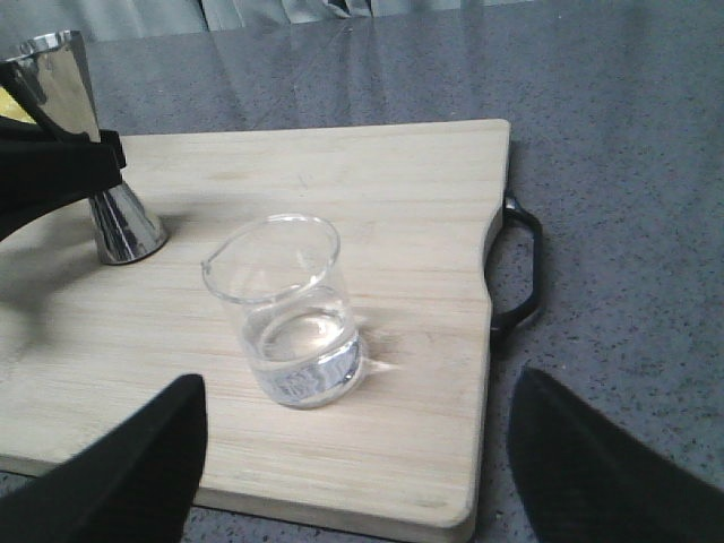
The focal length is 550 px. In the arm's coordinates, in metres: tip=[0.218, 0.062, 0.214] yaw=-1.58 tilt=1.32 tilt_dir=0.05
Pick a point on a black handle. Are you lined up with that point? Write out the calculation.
Black handle: pixel (506, 321)
Spot straight below the gripper: below the picture
Gap right in the picture ~ 0.045 m
Gap up in the picture ~ 0.099 m
Picture right, in the arm's axes = (cos(yaw), sin(yaw)) = (cos(-1.58), sin(-1.58)) = (-0.009, -1.000)
Picture up, in the arm's axes = (-sin(yaw), cos(yaw)) = (1.000, -0.009)
Move = gap right * picture right + gap up * picture up = 0.045 * (-0.009, -1.000) + 0.099 * (1.000, -0.009) = (0.099, -0.046) m
New position = tip + move = (0.218, 0.062) + (0.099, -0.046) = (0.317, 0.016) m
Length of the move = sqrt(0.099**2 + (-0.046)**2) = 0.109 m
Lined up (within 0.02 m)? 0.109 >= 0.02, so no
